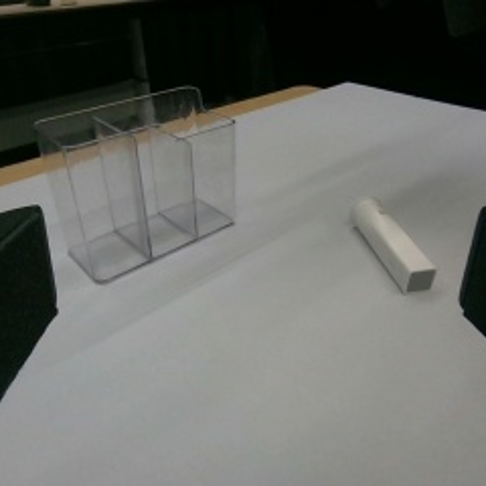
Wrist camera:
**Question:** What is the distance between the camera and the holder in centimeters? Number only.
**Answer:** 27.9

**Question:** Determine whether the holder is narrower than 6.8 centimeters. Reply YES or NO.
**Answer:** NO

